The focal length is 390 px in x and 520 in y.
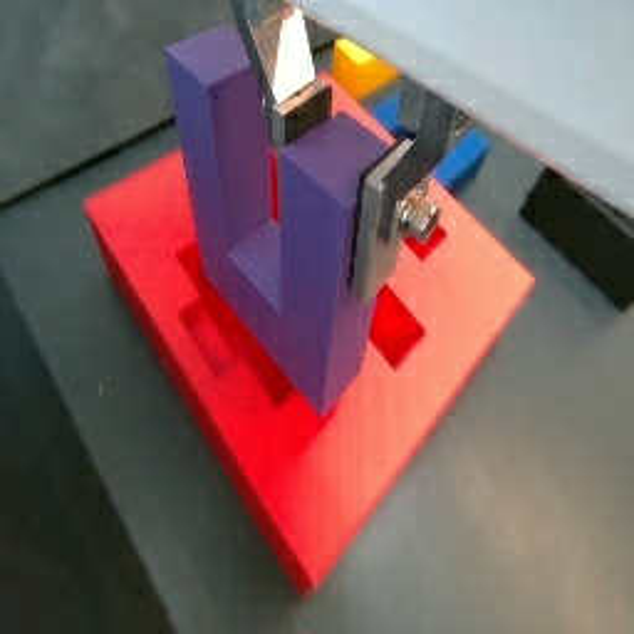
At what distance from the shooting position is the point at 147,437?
0.825ft

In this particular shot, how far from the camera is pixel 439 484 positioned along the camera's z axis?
265mm

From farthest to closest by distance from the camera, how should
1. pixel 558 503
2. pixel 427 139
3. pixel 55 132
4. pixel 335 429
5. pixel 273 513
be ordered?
pixel 55 132
pixel 558 503
pixel 335 429
pixel 273 513
pixel 427 139

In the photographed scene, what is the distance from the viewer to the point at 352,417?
0.722 ft

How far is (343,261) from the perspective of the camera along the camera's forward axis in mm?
129

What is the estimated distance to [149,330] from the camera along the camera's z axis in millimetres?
256

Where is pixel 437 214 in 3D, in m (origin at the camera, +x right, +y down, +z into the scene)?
(0.037, -0.023, 0.113)

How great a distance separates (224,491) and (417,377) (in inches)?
5.18

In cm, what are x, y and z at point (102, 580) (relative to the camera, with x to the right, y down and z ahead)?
(-9.7, 9.2, 18.1)

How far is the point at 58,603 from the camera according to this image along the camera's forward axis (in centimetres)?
14.8

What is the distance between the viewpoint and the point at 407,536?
0.247m

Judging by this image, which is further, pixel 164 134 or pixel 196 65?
pixel 164 134

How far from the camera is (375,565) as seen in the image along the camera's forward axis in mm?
237

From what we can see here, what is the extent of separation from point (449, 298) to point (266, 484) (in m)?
0.156

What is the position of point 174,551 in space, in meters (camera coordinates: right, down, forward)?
(-0.079, 0.102, 0.226)

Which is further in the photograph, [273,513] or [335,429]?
[335,429]

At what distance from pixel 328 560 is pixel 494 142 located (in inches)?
16.31

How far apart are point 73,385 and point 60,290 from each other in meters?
0.063

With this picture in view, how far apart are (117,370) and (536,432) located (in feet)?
1.014

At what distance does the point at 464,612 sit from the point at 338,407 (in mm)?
124

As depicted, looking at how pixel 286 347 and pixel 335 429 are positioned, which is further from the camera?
pixel 335 429

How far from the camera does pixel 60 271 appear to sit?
29.5cm

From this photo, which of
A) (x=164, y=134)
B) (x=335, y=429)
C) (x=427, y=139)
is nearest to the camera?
(x=427, y=139)
